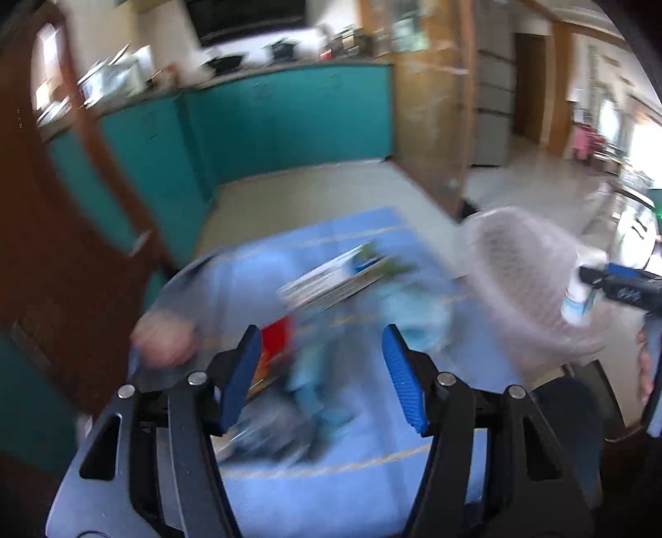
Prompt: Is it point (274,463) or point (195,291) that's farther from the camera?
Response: Point (195,291).

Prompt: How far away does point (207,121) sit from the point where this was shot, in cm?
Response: 133.7 centimeters.

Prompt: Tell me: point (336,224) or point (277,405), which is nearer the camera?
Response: Point (277,405).

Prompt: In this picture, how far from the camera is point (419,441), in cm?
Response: 17.5 centimeters.

